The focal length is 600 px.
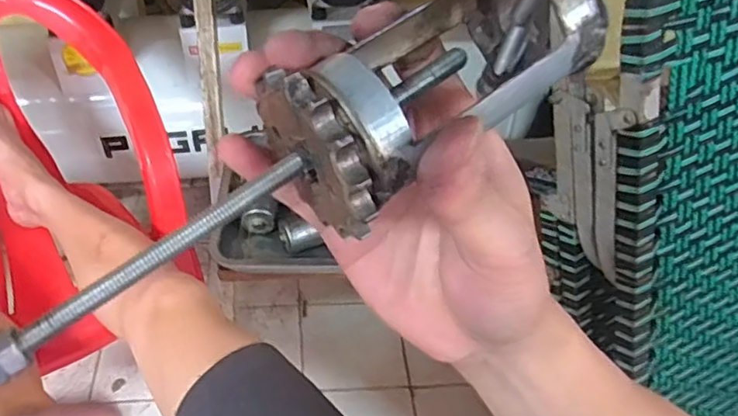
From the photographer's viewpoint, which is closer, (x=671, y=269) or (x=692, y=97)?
(x=692, y=97)

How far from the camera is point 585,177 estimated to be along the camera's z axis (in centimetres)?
69.4

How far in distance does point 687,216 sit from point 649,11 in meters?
0.25

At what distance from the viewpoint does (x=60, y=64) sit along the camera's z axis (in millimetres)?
999

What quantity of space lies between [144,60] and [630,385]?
979 mm

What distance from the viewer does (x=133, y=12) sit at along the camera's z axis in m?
1.17

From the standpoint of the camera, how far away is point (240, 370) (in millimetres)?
544

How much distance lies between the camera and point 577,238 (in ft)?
2.42

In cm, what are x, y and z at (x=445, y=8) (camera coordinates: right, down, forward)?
(2.6, -7.2, 22.0)

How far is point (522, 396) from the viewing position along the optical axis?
276mm

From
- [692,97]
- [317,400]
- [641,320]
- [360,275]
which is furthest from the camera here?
[641,320]

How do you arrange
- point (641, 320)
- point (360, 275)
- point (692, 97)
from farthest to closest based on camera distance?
point (641, 320) > point (692, 97) > point (360, 275)

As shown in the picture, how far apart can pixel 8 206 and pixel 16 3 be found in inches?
11.68

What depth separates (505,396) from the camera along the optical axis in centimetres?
28.0

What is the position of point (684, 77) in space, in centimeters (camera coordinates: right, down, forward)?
(29.8, -12.6, 61.4)

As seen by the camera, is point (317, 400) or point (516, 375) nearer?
point (516, 375)

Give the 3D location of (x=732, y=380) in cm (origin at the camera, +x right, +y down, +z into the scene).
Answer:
(47.6, 22.9, 87.0)

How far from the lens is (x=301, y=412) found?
1.729 feet

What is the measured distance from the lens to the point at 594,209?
694 millimetres

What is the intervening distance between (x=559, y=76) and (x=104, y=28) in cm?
78.8

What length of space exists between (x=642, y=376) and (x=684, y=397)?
11.8 centimetres

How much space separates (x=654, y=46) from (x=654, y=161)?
4.72 inches
